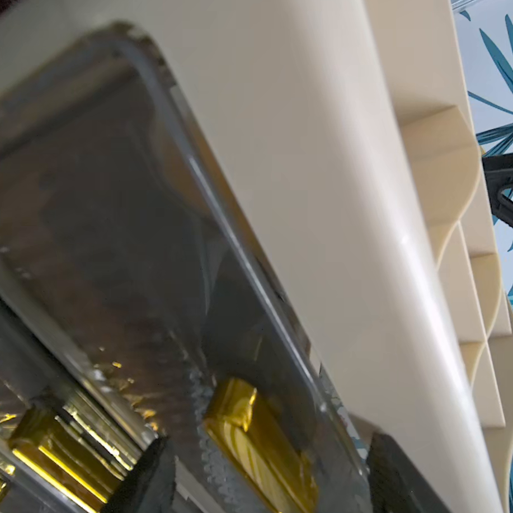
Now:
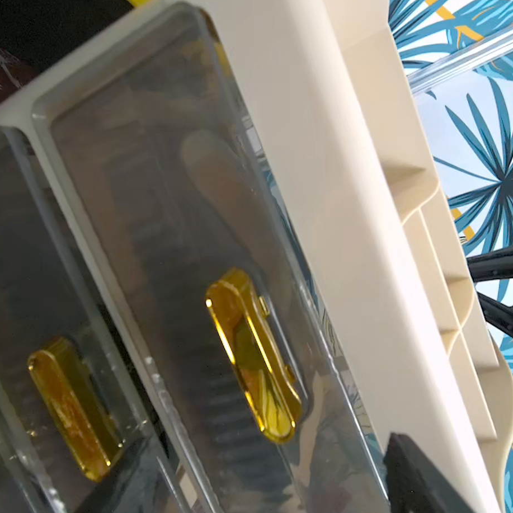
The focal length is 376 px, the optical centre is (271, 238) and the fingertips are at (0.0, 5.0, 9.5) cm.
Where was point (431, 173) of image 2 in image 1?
[462, 110]
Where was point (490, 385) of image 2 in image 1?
[501, 358]
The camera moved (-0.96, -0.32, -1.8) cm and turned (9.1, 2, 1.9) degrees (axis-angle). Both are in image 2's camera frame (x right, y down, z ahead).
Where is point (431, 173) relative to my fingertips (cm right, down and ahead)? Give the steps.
In image 1: (462, 110)
Lens distortion: small, but non-square pixels can throw off triangulation
Depth ≈ 23.0 cm
Right of the camera ≈ 9.8 cm
Down from the camera ≈ -3.7 cm
Offset = (right, down, depth) - fingertips = (9.8, -3.7, 23.0) - (0.0, 5.0, 9.5) = (9.8, -8.7, 13.5) cm
Would the fingertips close on that exact spot? no
